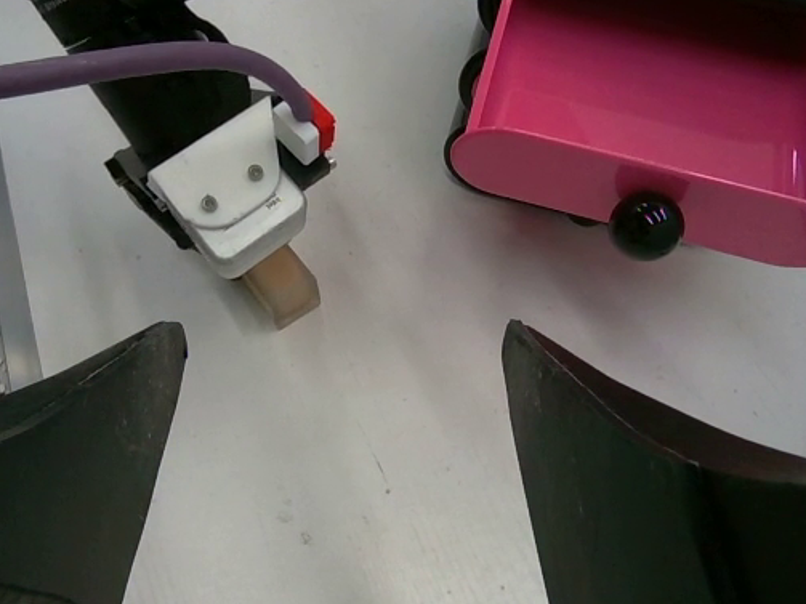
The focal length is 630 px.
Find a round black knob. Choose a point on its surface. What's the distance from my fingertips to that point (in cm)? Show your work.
Where the fingertips would meet: pixel (342, 340), depth ~ 14.9 cm
Round black knob: pixel (648, 225), depth ~ 25.7 cm
Ahead = object depth - fingertip depth = 25.7 - 14.9 = 10.8 cm
Right of the fingertips ~ 12.1 cm
Down from the fingertips ~ -3.5 cm
Straight-line distance = sqrt(ahead**2 + right**2 + down**2) = sqrt(10.8**2 + 12.1**2 + (-3.5)**2) = 16.6 cm
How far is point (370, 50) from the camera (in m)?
0.53
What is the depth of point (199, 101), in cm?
27.4
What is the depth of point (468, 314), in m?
0.39
